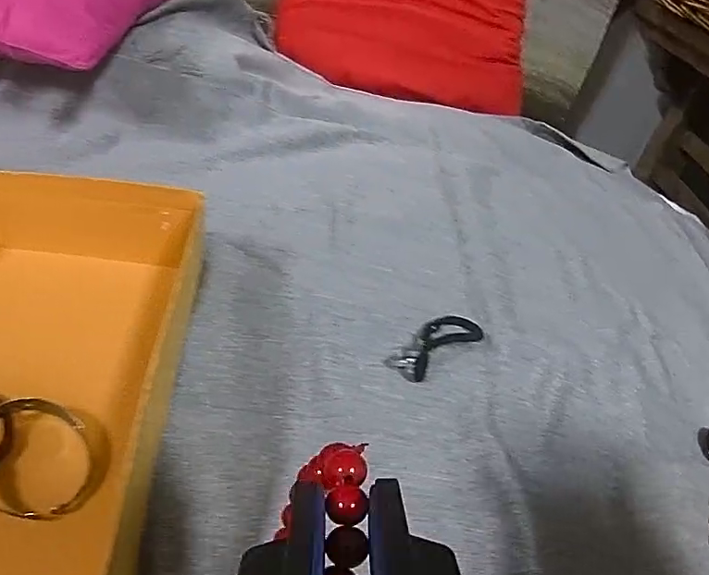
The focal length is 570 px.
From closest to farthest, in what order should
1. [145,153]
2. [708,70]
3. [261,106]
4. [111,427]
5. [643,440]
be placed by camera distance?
1. [111,427]
2. [643,440]
3. [145,153]
4. [261,106]
5. [708,70]

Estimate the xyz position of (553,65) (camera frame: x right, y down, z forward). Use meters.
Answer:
(0.381, -0.436, 0.994)

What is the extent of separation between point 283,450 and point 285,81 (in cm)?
47.2

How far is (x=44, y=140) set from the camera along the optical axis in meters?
0.46

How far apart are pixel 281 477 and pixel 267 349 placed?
0.271 feet

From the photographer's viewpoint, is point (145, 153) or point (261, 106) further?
point (261, 106)

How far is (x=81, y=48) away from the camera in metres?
0.39

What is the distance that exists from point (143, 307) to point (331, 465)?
24.2 centimetres

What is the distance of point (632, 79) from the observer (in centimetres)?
104.0

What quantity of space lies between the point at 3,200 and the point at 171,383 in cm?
17.1

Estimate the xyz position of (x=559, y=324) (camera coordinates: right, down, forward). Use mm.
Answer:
(154, 25, 407)

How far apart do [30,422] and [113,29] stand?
35.1 centimetres

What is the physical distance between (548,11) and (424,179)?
646 mm

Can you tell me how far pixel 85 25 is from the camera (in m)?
0.40

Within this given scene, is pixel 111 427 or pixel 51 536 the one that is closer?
pixel 51 536

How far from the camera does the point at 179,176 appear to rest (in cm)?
45.1

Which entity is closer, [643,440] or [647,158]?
[643,440]

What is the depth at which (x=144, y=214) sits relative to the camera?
0.33 meters

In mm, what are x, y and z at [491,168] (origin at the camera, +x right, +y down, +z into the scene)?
(148, -130, 595)

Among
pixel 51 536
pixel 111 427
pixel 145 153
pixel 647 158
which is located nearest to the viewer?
pixel 51 536

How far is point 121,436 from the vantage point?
0.26 m

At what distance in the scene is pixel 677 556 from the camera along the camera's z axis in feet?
0.89

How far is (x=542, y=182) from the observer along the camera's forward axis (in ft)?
2.00
